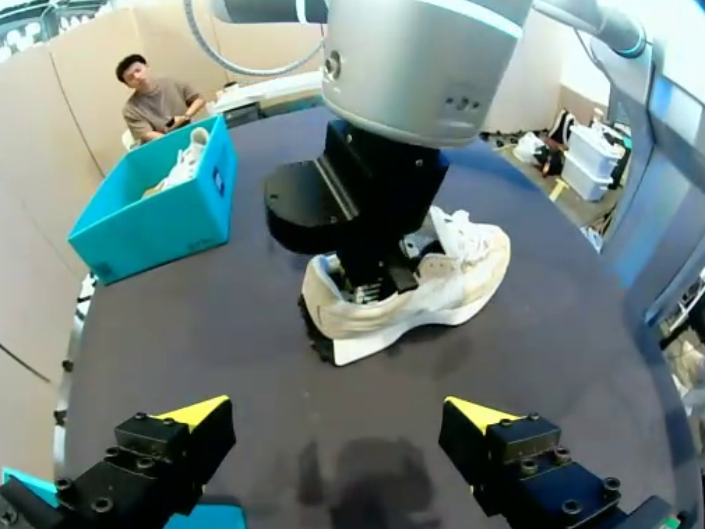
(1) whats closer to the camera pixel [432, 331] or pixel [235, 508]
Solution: pixel [235, 508]
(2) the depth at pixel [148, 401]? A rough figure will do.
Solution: 29 cm
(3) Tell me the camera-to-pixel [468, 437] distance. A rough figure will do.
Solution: 8 cm
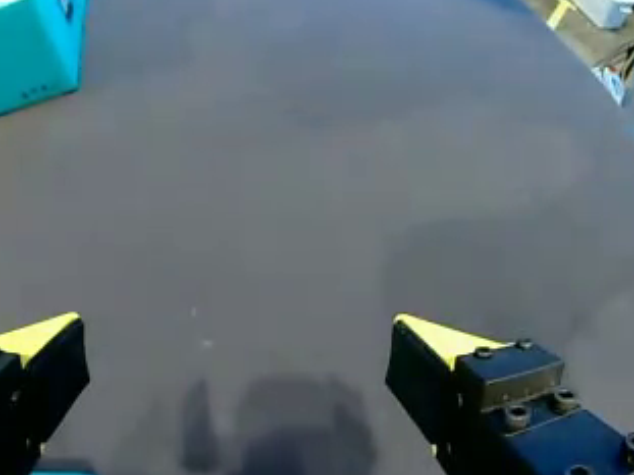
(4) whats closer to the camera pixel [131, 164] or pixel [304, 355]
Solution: pixel [304, 355]
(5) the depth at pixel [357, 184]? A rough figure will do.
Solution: 38 cm
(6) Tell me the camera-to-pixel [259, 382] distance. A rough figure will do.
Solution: 30 cm
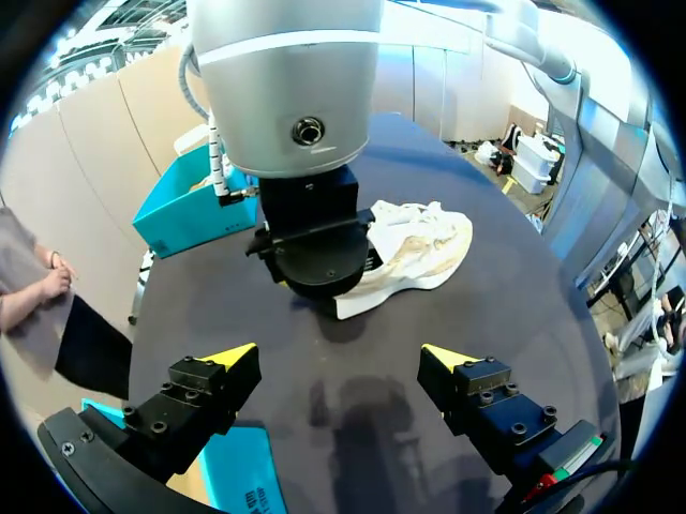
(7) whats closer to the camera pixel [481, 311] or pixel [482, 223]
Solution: pixel [481, 311]
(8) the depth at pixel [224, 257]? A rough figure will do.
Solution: 44 cm
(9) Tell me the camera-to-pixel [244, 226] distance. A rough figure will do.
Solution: 48 cm
